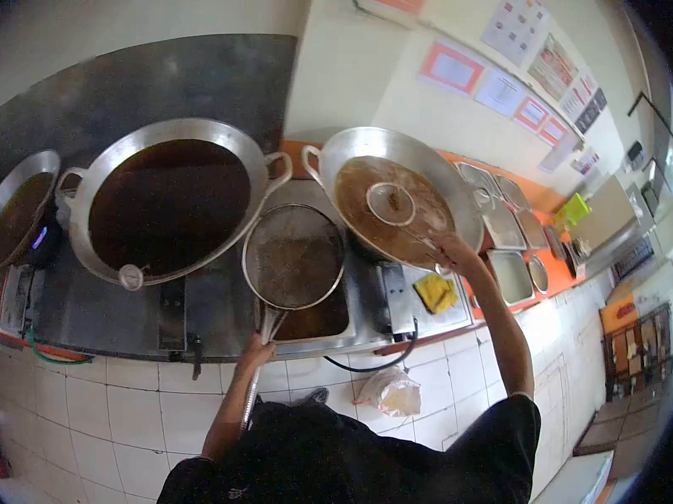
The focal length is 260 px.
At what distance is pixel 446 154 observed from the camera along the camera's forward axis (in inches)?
47.40

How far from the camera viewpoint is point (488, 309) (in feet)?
1.298

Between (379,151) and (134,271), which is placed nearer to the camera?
(134,271)

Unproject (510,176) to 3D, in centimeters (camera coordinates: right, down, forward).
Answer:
(108.9, -45.9, 128.5)

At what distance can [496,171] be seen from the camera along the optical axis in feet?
4.237

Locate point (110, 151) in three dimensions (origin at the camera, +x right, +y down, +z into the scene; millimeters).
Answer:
(-668, -309, 506)

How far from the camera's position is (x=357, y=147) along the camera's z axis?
809mm

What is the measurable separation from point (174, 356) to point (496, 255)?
122.2 cm

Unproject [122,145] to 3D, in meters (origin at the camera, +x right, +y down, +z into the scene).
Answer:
(-0.630, -0.323, 0.522)

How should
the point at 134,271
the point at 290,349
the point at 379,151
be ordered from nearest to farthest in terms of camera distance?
the point at 134,271 → the point at 290,349 → the point at 379,151

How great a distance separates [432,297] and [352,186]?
48.7 centimetres

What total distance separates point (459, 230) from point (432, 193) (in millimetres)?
171

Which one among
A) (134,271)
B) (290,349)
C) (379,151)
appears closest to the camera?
(134,271)

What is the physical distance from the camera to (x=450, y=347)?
67.61 inches

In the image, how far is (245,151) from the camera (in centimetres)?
64.0

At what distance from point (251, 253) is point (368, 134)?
54.5 cm

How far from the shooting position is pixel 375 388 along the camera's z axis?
4.465 feet

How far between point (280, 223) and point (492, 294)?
586mm

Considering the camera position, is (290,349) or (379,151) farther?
(379,151)

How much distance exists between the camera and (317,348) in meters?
0.687

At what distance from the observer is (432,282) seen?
0.929 meters

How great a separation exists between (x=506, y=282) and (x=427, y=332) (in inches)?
18.68
